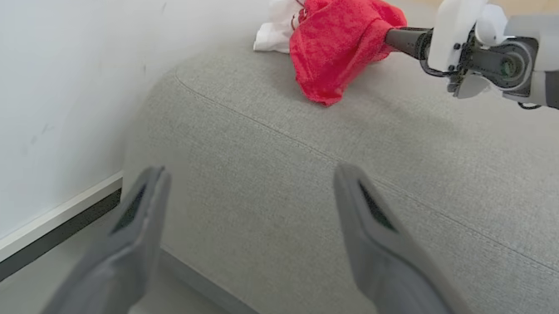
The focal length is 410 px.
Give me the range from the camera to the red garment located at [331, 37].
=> 17.6 inches.
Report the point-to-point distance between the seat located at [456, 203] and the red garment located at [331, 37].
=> It's about 8.3 inches.
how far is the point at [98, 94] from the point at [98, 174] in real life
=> Approximately 5.9 inches.
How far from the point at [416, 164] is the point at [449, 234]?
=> Roughly 2.9 inches in a straight line.
